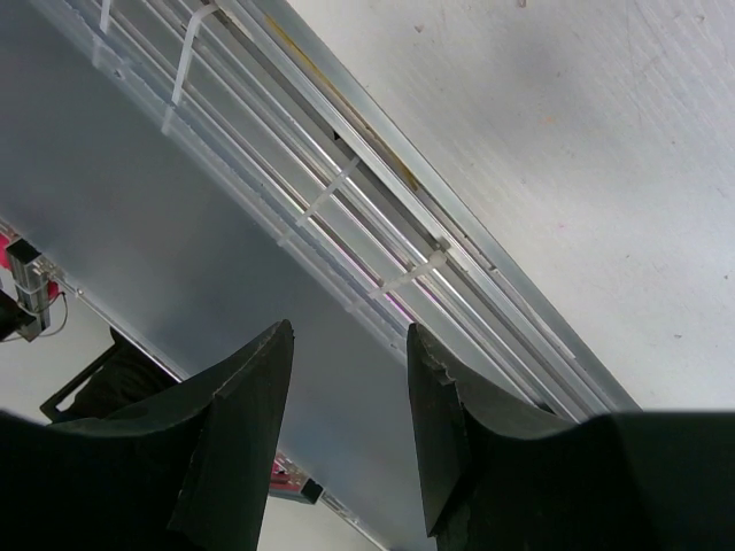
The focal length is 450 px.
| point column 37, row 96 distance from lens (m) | 0.332 |
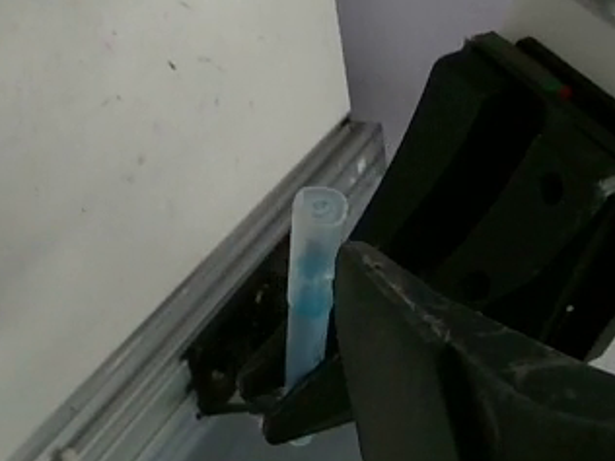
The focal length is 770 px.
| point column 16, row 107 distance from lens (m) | 0.402 |
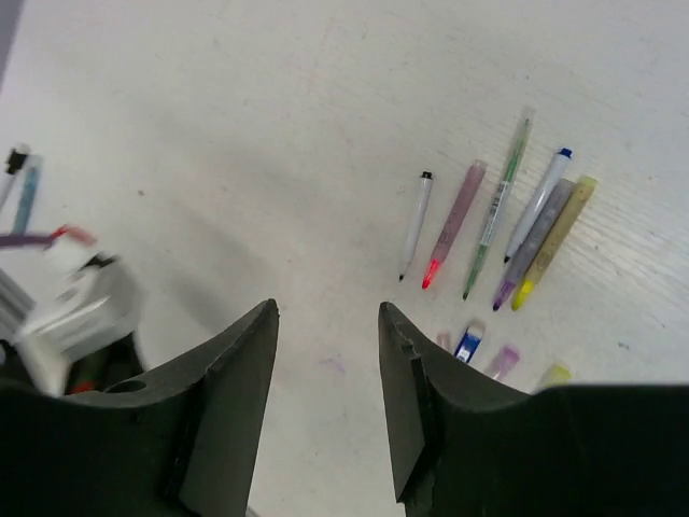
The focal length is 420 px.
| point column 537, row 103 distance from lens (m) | 0.298 |
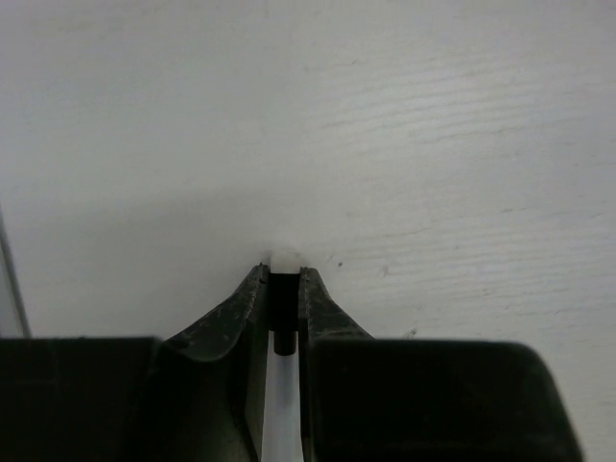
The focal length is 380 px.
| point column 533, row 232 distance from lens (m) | 0.150 |
